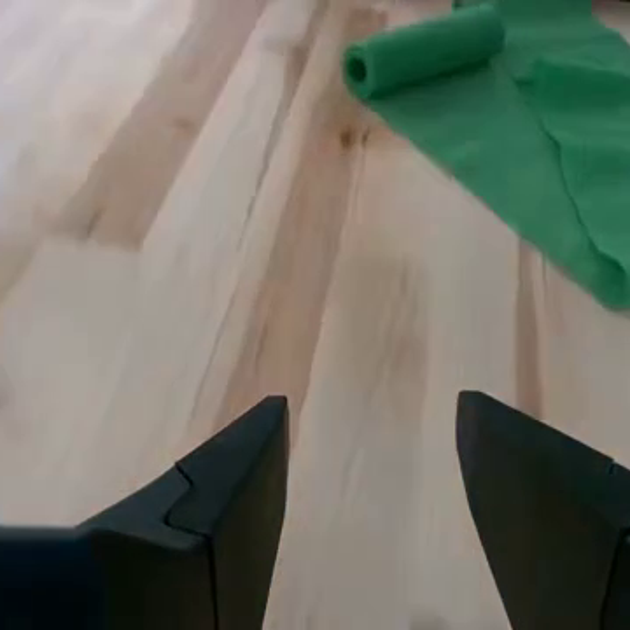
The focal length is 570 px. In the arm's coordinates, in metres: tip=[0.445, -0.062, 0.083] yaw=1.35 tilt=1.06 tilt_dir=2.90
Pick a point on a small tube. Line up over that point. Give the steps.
Small tube: pixel (426, 51)
Going straight down, the gripper lands at: (336, 563)
Gap right in the image ≈ 0.054 m
Gap up in the image ≈ 0.274 m
Image right, in the arm's axes = (cos(yaw), sin(yaw)) = (cos(1.35), sin(1.35)) = (0.219, 0.976)
Image up, in the arm's axes = (-sin(yaw), cos(yaw)) = (-0.976, 0.219)
Move = gap right × image right + gap up × image up = 0.054 × (0.219, 0.976) + 0.274 × (-0.976, 0.219) = (-0.256, 0.113) m
Target = tip + move = (0.445, -0.062) + (-0.256, 0.113) = (0.189, 0.051) m
Length of the move = √((-0.256)² + 0.113²) = 0.280 m
Lined up already (within 0.02 m)? 0.280 ≥ 0.02, so no
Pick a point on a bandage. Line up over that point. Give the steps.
Bandage: pixel (627, 175)
Going straight down, the gripper lands at: (336, 563)
Gap right in the image ≈ 0.154 m
Gap up in the image ≈ 0.191 m
Image right, in the arm's axes = (cos(yaw), sin(yaw)) = (cos(1.35), sin(1.35)) = (0.219, 0.976)
Image up, in the arm's axes = (-sin(yaw), cos(yaw)) = (-0.976, 0.219)
Move = gap right × image right + gap up × image up = 0.154 × (0.219, 0.976) + 0.191 × (-0.976, 0.219) = (-0.153, 0.192) m
Target = tip + move = (0.445, -0.062) + (-0.153, 0.192) = (0.292, 0.130) m
Length of the move = √((-0.153)² + 0.192²) = 0.246 m
Lined up already (within 0.02 m)? 0.246 ≥ 0.02, so no
